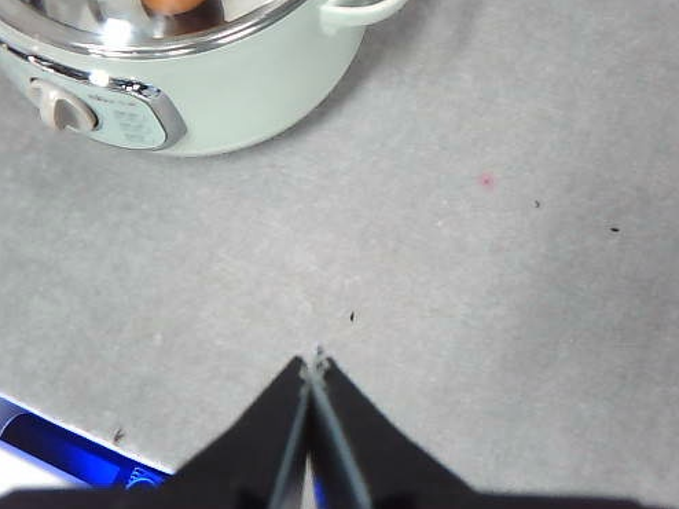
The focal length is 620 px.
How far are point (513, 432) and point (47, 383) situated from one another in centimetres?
29.3

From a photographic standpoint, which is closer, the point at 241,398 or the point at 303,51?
the point at 303,51

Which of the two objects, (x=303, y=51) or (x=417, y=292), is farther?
(x=417, y=292)

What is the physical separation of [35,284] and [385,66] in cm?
28.6

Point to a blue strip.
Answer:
[61, 440]

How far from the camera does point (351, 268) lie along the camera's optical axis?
0.413m

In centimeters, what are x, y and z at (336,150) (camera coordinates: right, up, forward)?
(-0.2, 7.3, 43.5)

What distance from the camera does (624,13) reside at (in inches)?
18.38

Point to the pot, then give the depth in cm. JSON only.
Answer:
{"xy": [197, 59], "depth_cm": 30.7}

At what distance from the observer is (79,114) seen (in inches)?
13.54

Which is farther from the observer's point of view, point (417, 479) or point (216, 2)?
point (216, 2)

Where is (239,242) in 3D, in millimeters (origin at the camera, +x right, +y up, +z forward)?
(-67, 8, 416)

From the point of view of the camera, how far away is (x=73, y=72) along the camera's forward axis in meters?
0.318

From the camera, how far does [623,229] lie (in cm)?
42.4

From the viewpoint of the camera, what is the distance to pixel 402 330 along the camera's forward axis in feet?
1.325

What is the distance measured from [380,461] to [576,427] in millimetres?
344

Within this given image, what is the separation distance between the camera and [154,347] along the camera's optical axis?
39.6cm

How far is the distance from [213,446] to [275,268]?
32.4 cm

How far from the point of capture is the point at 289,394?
0.107m
